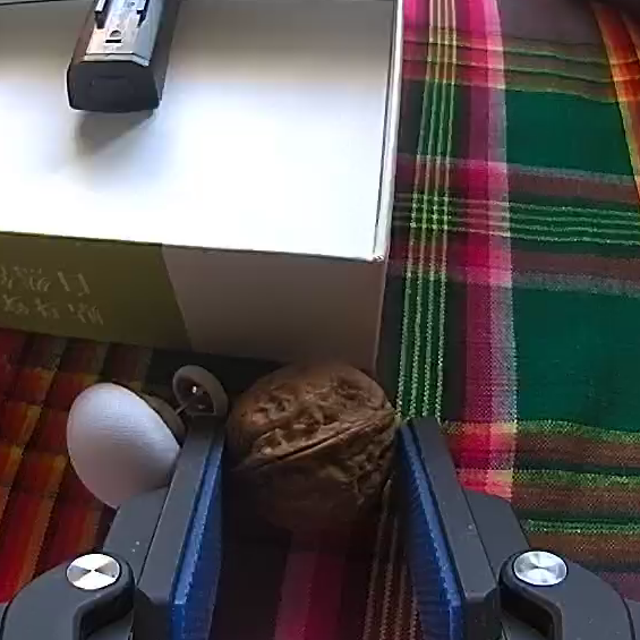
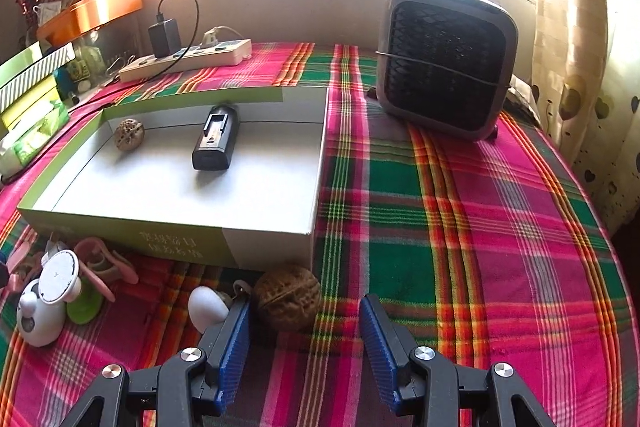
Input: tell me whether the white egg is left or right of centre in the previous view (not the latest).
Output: Left
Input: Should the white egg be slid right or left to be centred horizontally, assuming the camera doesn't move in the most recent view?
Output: Right
